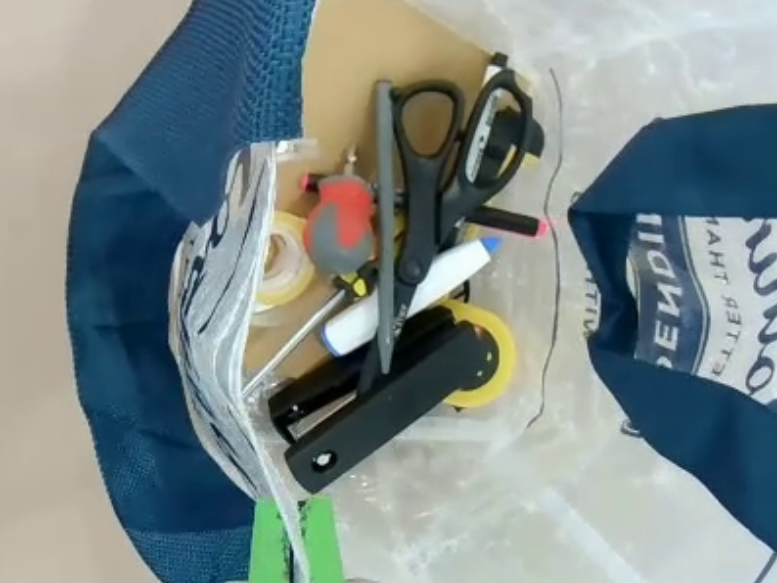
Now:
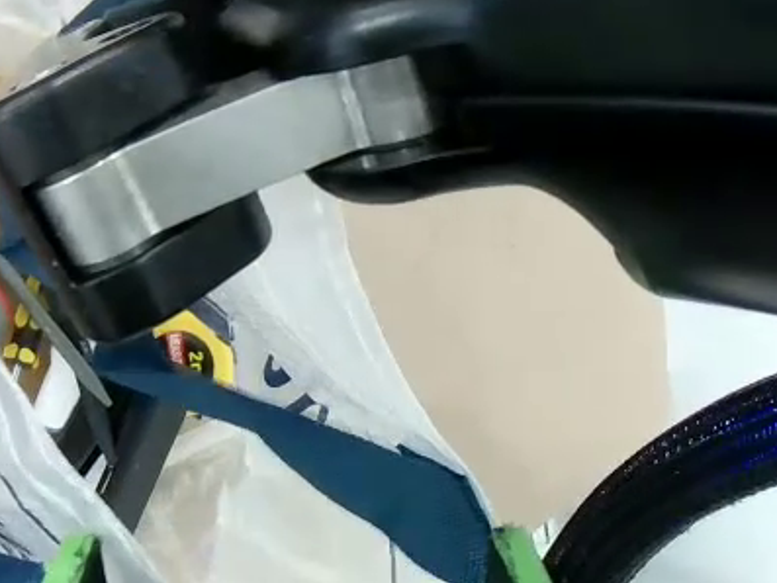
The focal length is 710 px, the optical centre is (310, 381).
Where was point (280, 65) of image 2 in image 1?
moved
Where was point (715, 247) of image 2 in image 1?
on the gripper
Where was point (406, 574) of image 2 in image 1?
out of view
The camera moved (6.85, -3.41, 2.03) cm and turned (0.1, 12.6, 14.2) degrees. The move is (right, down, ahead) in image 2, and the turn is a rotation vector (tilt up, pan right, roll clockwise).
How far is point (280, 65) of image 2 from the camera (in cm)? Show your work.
In image 1: it moved, so can't triangulate
Depth ≈ 6.4 cm
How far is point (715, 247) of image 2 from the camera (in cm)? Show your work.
In image 1: it moves with the camera, so can't triangulate
Depth ≈ 5.7 cm
